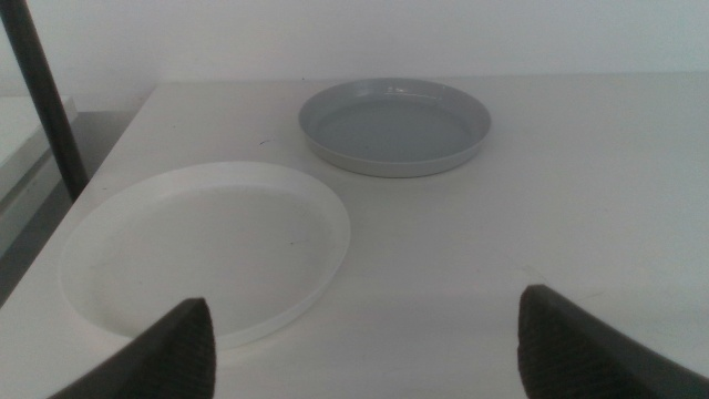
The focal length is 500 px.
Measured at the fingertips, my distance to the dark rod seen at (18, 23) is 39.2 centimeters.
